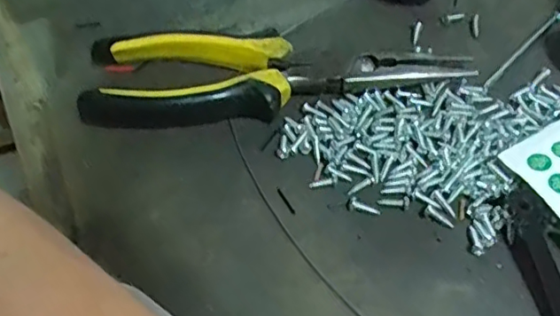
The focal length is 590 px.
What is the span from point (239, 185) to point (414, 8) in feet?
0.535

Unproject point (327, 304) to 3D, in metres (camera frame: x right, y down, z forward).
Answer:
(0.019, 0.058, 0.230)

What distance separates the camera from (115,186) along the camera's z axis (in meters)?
0.268

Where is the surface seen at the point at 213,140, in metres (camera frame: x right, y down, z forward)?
(-0.032, -0.008, 0.283)

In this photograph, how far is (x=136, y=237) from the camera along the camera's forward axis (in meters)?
0.245

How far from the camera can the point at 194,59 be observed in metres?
0.324

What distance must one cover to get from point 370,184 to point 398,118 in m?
0.042

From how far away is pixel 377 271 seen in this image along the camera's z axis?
24.2 cm

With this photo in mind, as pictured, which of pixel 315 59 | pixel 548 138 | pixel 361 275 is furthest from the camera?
pixel 315 59

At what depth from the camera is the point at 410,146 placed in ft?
0.915

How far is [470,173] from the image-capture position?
0.268m

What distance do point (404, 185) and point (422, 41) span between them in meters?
0.100

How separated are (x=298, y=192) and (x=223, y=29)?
123 mm

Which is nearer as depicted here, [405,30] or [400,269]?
[400,269]

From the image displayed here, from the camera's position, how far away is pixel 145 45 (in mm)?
308

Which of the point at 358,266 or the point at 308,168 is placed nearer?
the point at 358,266

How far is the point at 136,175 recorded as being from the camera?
27.1 cm

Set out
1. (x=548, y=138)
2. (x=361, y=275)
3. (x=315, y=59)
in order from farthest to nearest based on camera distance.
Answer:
(x=315, y=59)
(x=548, y=138)
(x=361, y=275)

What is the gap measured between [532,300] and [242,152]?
0.459 ft

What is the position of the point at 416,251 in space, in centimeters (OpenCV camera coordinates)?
(5.8, 4.0, 24.8)

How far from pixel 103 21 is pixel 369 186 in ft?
0.691

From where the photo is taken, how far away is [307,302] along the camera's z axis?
230mm

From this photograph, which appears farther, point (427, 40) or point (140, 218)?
point (427, 40)
